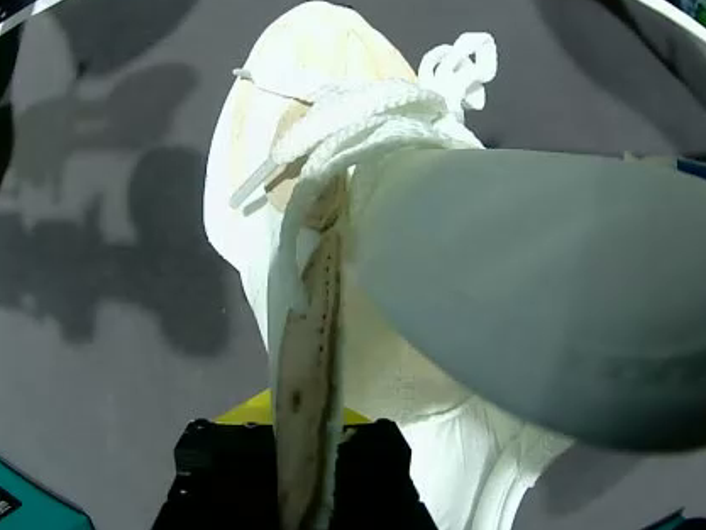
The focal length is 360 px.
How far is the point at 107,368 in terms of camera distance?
236 mm

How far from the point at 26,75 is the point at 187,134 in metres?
0.27

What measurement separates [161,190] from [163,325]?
101 mm

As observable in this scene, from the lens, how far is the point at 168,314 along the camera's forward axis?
0.23 m

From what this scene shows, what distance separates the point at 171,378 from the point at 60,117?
26.6 cm

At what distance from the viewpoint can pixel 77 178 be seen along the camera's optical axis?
0.23 metres

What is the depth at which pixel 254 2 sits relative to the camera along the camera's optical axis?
227mm

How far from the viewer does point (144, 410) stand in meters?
0.24

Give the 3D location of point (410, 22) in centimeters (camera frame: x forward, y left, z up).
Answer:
(22.5, -4.9, 18.2)

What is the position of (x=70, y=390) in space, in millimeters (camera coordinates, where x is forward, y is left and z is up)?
(238, 255, -119)

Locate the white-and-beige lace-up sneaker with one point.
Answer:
(337, 107)

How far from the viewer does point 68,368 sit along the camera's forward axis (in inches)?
9.35

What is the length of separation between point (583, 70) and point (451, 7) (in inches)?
4.83

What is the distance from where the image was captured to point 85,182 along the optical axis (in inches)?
9.16

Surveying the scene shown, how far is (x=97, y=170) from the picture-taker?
232 mm
